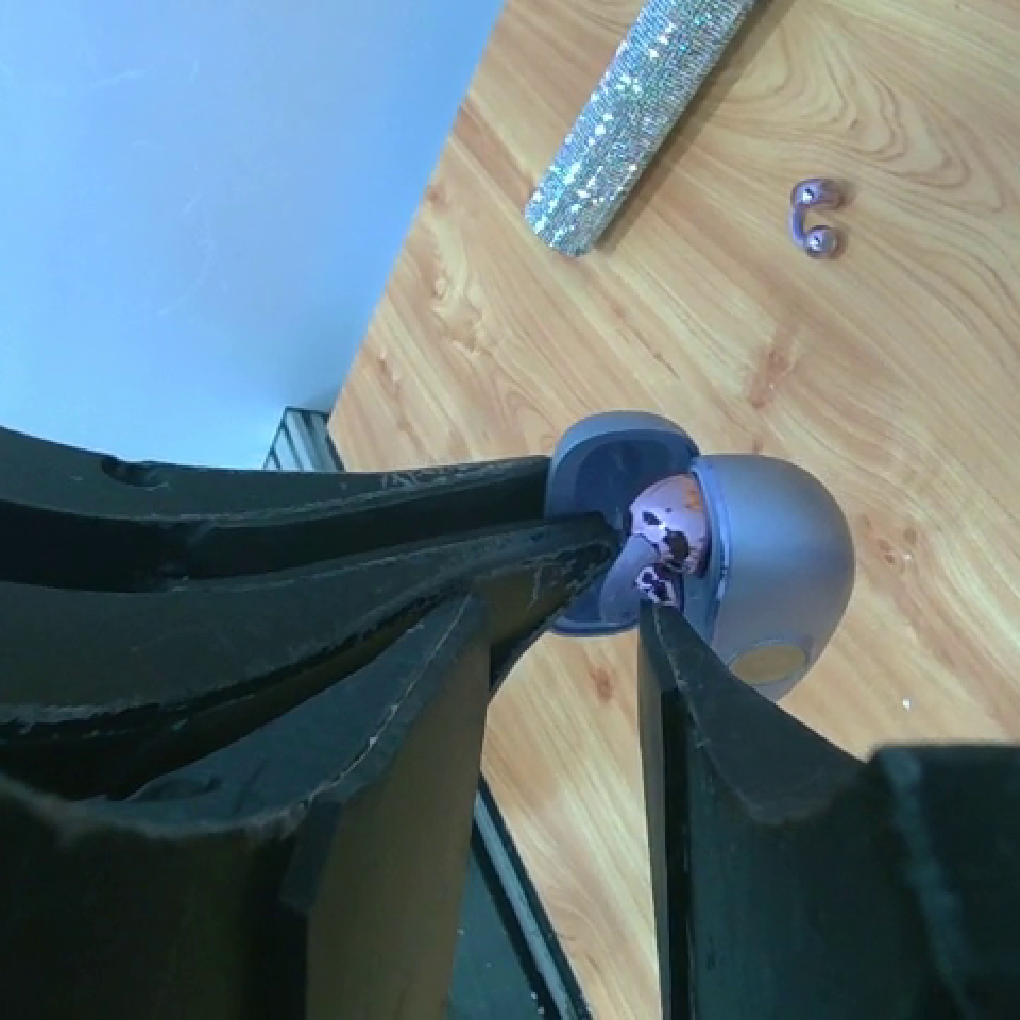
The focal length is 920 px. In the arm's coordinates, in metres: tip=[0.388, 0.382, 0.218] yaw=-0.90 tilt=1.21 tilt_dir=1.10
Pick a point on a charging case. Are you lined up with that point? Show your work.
Charging case: at (766, 596)
Where the gripper would land if lowered straight down: (560, 614)
Offset right in the picture ≈ 0.025 m
Offset up in the picture ≈ 0.003 m
Picture right, in the arm's axes = (cos(yaw), sin(yaw)) = (cos(-0.90), sin(-0.90)) = (0.622, -0.783)
Picture up, in the arm's axes = (-sin(yaw), cos(yaw)) = (0.783, 0.622)
Move = offset right × picture right + offset up × picture up = 0.025 × (0.622, -0.783) + 0.003 × (0.783, 0.622) = (0.018, -0.018) m
Target = tip + move = (0.388, 0.382) + (0.018, -0.018) = (0.406, 0.364) m
Distance to move = √(0.018² + (-0.018)²) = 0.025 m
Lined up (within 0.02 m)? 0.025 ≥ 0.02, so no
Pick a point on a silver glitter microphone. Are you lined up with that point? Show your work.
Silver glitter microphone: at (640, 115)
Where the gripper would land if lowered straight down: (560, 614)
Offset right in the picture ≈ -0.149 m (measured parallel to the ground, though from here the point appears right of the landing spot)
Offset up in the picture ≈ 0.222 m
Picture right, in the arm's axes = (cos(yaw), sin(yaw)) = (cos(-0.90), sin(-0.90)) = (0.622, -0.783)
Picture up, in the arm's axes = (-sin(yaw), cos(yaw)) = (0.783, 0.622)
Move = offset right × picture right + offset up × picture up = -0.149 × (0.622, -0.783) + 0.222 × (0.783, 0.622) = (0.081, 0.255) m
Target = tip + move = (0.388, 0.382) + (0.081, 0.255) = (0.469, 0.637) m
Distance to move = √(0.081² + 0.255²) = 0.268 m
Lined up (within 0.02 m)? 0.268 ≥ 0.02, so no
